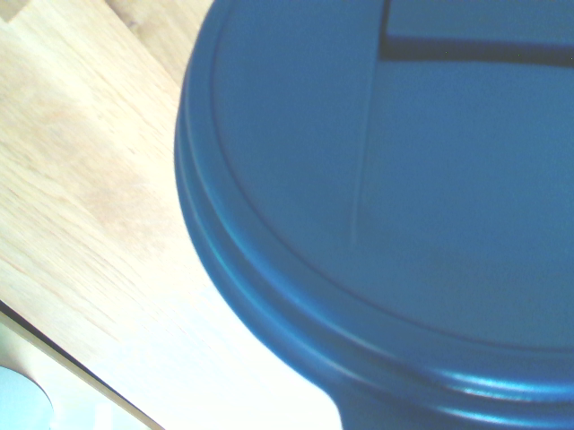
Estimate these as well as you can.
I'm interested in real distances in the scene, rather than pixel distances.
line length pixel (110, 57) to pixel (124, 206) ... 0.099m.
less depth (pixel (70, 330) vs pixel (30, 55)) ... Pixel (30, 55).
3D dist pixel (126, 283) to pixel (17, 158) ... 0.115m.
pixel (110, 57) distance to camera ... 0.321m.
